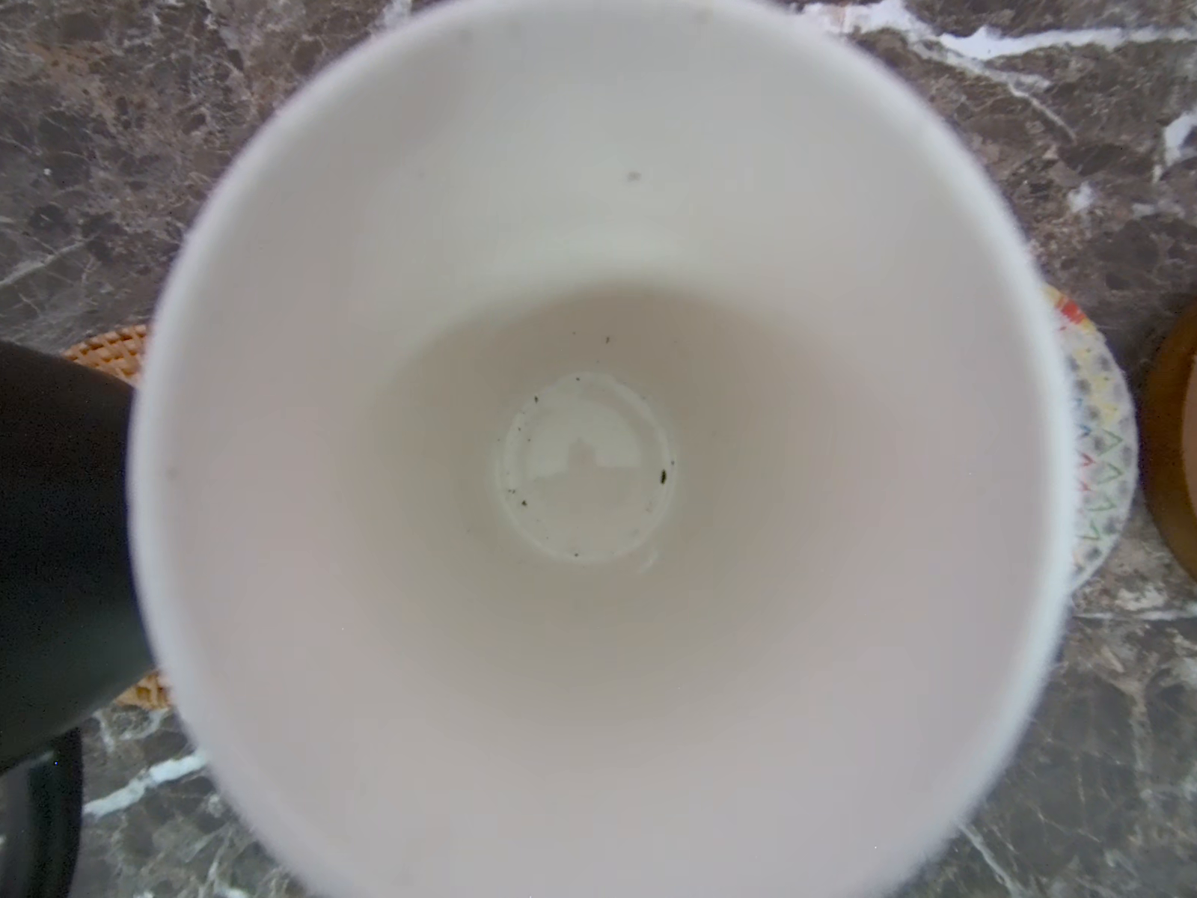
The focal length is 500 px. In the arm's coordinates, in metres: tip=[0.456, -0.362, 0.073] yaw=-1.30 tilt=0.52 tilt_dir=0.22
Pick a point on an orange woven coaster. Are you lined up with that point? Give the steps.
Orange woven coaster: at (111, 353)
Going straight down, the gripper lands at: (564, 637)
Error right in the picture ≈ -0.133 m
Error up in the picture ≈ 0.081 m
Picture right, in the arm's axes = (cos(yaw), sin(yaw)) = (cos(-1.30), sin(-1.30)) = (0.267, -0.964)
Picture up, in the arm's axes = (-sin(yaw), cos(yaw)) = (0.964, 0.267)
Move = error right · picture right + error up · picture up = -0.133 · (0.267, -0.964) + 0.081 · (0.964, 0.267) = (0.043, 0.150) m
Goal = tip + move = (0.456, -0.362) + (0.043, 0.150) = (0.499, -0.212) m
Distance to move = √(0.043² + 0.150²) = 0.156 m
Lined up (within 0.02 m)? 0.156 ≥ 0.02, so no
